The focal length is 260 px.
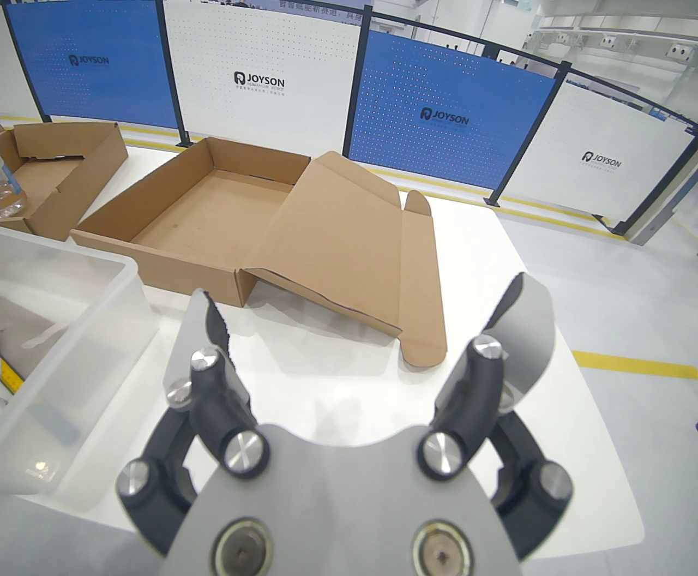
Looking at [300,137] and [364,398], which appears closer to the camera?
[364,398]

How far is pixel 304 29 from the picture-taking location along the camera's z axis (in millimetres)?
1738

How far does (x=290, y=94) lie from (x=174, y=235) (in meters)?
2.178

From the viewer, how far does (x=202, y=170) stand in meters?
0.499

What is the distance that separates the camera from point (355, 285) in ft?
1.051

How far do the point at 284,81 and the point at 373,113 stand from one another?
0.737 metres

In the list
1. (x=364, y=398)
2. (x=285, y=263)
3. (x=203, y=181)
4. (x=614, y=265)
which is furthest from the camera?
(x=614, y=265)

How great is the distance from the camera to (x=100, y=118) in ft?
7.383

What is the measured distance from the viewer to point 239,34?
177.3cm

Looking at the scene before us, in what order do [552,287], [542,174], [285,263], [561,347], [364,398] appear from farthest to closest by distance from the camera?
[542,174] > [552,287] > [561,347] > [285,263] > [364,398]

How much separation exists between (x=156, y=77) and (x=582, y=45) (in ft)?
13.000

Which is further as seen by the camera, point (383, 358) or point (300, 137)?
point (300, 137)

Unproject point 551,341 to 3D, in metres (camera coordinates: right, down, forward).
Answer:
(0.065, 0.021, 0.082)

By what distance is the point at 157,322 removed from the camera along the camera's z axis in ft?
0.961

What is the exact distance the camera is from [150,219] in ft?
1.306

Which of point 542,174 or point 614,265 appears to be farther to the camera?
point 542,174

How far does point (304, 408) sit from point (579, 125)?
286.0 cm

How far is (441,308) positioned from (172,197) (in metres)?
0.477

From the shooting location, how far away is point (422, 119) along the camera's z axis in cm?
209.4

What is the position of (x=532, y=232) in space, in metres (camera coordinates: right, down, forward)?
(1.560, -0.383, 2.173)

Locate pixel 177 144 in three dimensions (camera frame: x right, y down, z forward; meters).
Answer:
(-1.571, -1.217, 2.297)

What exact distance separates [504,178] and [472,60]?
1027 millimetres

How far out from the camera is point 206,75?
6.467ft
